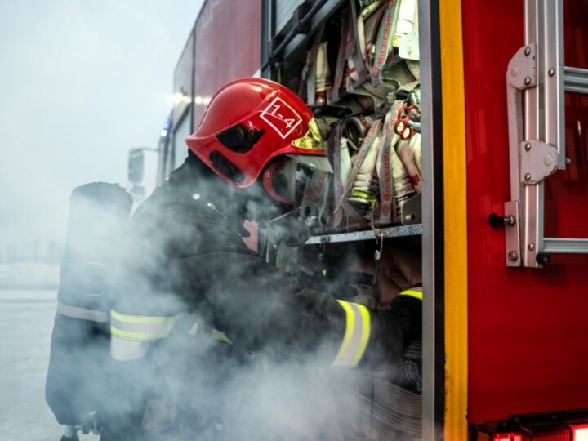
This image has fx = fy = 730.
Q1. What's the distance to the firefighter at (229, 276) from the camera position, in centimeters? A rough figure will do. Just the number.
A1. 140

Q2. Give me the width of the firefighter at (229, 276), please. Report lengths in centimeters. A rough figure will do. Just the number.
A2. 62

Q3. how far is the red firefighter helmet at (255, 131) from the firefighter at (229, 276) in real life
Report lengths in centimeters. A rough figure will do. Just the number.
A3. 42

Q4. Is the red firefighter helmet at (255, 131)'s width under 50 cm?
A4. yes

